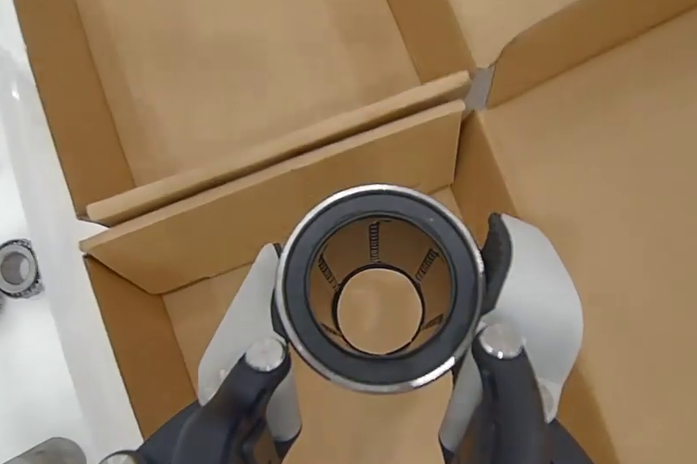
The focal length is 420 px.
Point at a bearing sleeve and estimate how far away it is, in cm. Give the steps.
Location: (309, 336)
Edge pixels: (368, 391), (392, 185)
Apparent size = √((392 − 368)² + (391 − 185)²) = 207 px
Actual size ≈ 4.8 cm
Depth = focal length × actual size ÷ apparent size = 420 × 4.8 ÷ 207 = 9.7 cm
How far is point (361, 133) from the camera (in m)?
0.209
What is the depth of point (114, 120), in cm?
26.8
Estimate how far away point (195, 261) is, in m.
0.242
